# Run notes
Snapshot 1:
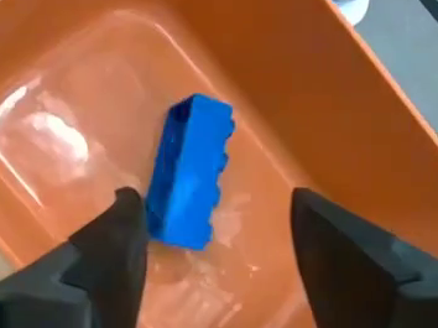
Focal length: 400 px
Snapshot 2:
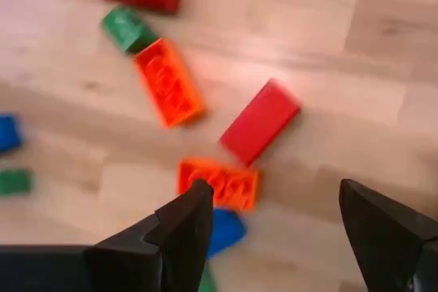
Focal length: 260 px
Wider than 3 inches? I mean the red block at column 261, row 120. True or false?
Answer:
False.
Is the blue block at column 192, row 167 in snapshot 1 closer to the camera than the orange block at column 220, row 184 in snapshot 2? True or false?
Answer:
True.
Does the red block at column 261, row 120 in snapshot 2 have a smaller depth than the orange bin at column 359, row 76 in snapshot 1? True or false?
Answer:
False.
